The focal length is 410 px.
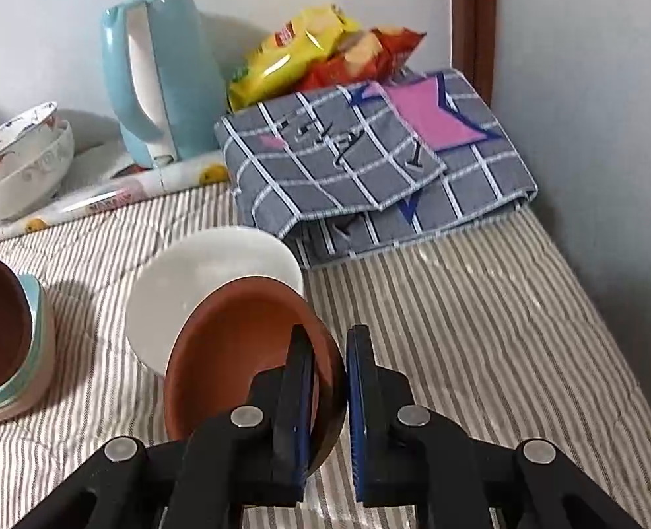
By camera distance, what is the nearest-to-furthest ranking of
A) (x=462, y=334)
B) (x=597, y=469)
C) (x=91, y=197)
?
(x=597, y=469) → (x=462, y=334) → (x=91, y=197)

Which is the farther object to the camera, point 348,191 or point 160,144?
point 160,144

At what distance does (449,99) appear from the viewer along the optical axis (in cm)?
37.1

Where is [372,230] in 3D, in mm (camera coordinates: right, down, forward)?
(40, -29, 345)

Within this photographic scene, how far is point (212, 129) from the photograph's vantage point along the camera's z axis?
1.447 feet

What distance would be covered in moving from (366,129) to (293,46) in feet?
0.53

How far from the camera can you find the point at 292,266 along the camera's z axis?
0.26 m

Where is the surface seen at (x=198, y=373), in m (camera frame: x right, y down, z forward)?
(-0.039, 0.034, 0.118)

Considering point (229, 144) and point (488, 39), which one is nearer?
point (229, 144)

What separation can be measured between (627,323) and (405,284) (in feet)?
0.96

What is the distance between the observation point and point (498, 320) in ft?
0.93

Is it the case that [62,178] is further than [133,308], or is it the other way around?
[62,178]

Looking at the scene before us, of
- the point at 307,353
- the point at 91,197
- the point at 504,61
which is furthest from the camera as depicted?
the point at 504,61

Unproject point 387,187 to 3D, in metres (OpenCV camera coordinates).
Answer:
(0.054, -0.067, 0.347)

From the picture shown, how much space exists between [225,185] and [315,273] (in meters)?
0.16

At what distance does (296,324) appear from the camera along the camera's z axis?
0.11 m

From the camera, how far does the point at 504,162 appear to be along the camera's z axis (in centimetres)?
33.3

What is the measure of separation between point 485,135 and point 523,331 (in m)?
0.19

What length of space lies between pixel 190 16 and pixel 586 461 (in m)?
0.54

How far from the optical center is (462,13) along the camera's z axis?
1.604 feet

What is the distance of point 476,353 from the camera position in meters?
0.27

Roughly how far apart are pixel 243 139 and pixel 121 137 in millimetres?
325

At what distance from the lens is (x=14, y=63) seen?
16.56 inches
